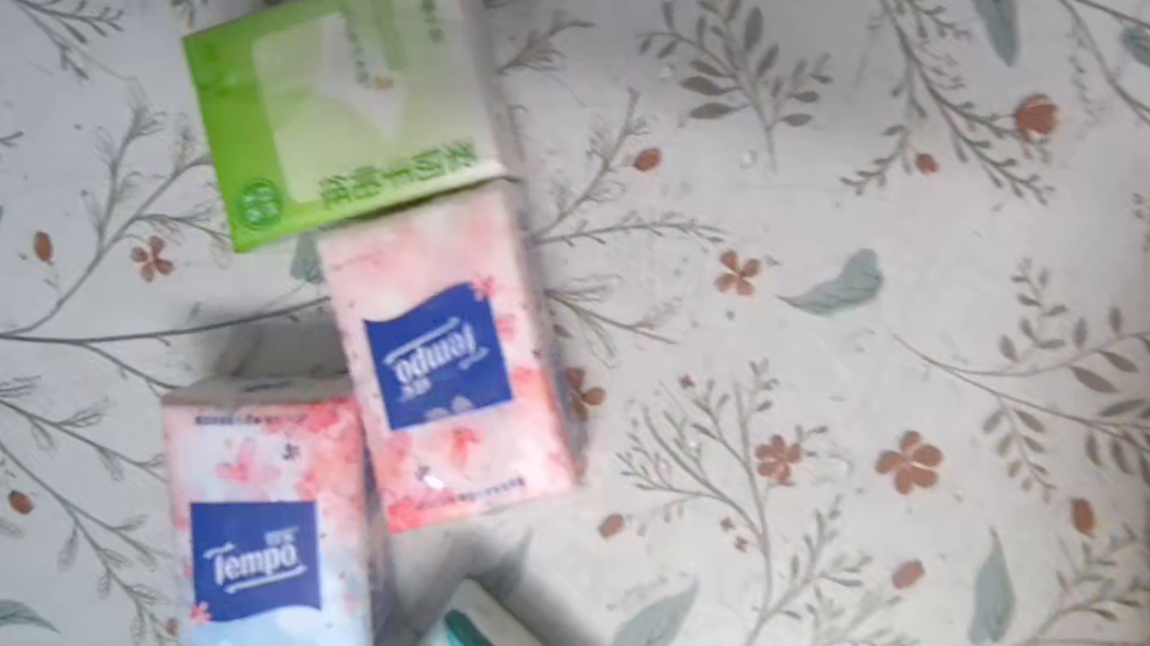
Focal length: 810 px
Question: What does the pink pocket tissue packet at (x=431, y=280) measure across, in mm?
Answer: Roughly 50 millimetres

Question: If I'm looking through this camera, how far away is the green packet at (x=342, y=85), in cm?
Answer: Roughly 19.7 centimetres

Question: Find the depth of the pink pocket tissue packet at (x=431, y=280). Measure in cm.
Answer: Roughly 19.8 centimetres

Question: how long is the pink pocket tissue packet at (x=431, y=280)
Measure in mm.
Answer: Roughly 73 millimetres

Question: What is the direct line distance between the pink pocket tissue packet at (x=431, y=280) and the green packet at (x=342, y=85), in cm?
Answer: Roughly 5.0 centimetres

